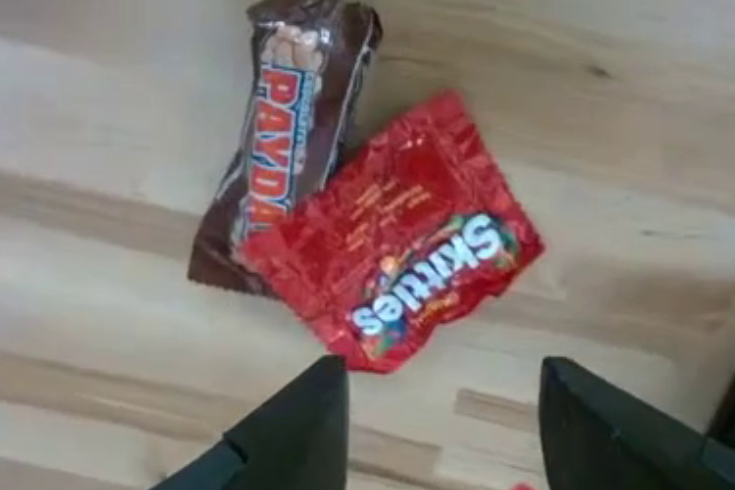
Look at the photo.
(1) To get to the red crinkly packet, must the dark brown bar move right or left in the picture? Answer in JSON.
Solution: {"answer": "right"}
(2) In this photo, would you say the dark brown bar is down or up from the red crinkly packet? Answer in JSON.
Solution: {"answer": "up"}
(3) Does 65 mm of forward motion undershoot the red crinkly packet, in terms of where the gripper's fingertips end up? Answer in JSON.
Solution: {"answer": true}
